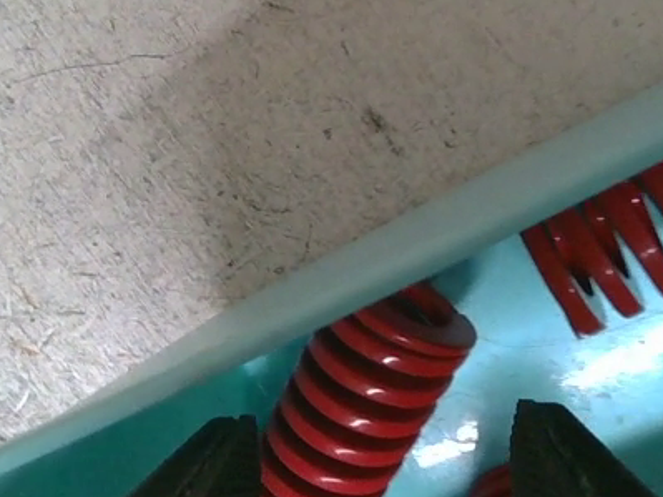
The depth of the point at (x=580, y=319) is 106 mm.
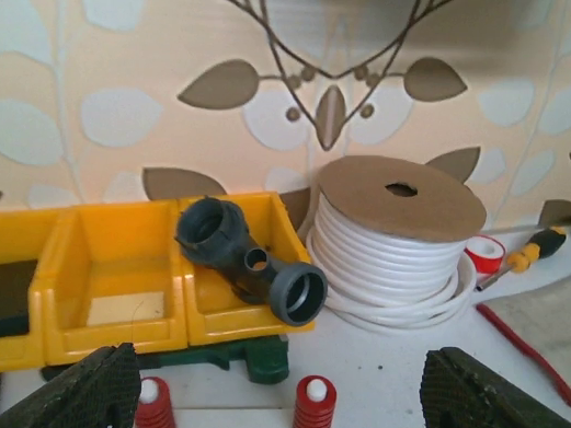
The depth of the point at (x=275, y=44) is 438 mm.
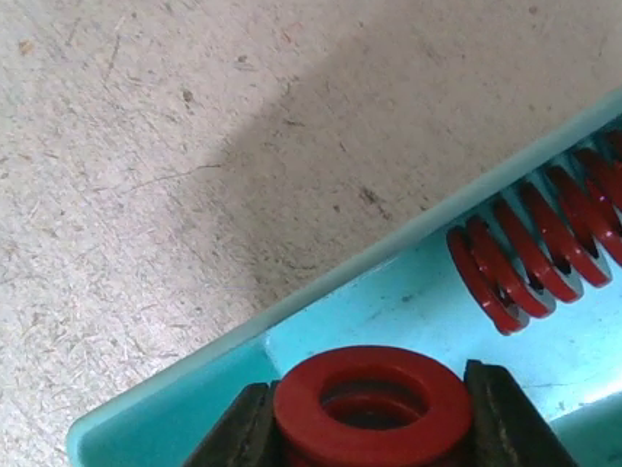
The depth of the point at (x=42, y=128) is 202 mm.
